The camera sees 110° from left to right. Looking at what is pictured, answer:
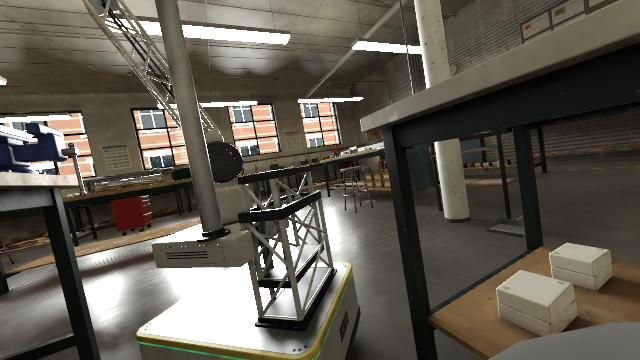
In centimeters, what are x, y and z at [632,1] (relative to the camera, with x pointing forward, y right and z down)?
(24.8, 34.3, -19.6)

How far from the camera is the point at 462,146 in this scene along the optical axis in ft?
20.193

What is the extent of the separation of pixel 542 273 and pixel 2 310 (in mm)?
3643

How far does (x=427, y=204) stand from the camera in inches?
114.03

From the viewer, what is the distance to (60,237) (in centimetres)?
91.9

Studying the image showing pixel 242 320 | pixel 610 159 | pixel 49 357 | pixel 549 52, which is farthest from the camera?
pixel 610 159

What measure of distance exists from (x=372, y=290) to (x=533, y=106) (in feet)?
3.689

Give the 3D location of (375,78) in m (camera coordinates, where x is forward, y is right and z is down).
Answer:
(8.687, 2.134, -3.903)

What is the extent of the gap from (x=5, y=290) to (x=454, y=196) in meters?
4.487

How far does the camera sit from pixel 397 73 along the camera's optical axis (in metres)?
7.710

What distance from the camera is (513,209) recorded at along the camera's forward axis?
7.011ft

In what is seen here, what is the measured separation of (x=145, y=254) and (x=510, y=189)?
474.8 cm

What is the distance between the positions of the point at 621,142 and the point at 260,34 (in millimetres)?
6210

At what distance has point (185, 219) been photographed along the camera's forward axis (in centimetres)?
562.8

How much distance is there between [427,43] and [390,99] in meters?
6.663

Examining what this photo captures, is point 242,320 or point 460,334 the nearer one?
point 460,334

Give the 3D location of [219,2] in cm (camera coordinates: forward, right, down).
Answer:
(408.9, -181.9, -321.2)

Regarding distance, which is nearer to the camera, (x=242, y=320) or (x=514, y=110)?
(x=514, y=110)

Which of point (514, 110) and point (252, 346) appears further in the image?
point (252, 346)

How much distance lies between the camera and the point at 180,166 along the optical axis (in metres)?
7.461

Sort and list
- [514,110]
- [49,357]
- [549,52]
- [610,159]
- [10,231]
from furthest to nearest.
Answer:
[10,231], [610,159], [49,357], [514,110], [549,52]

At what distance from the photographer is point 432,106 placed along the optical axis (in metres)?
0.484

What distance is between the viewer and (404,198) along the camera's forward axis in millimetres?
667
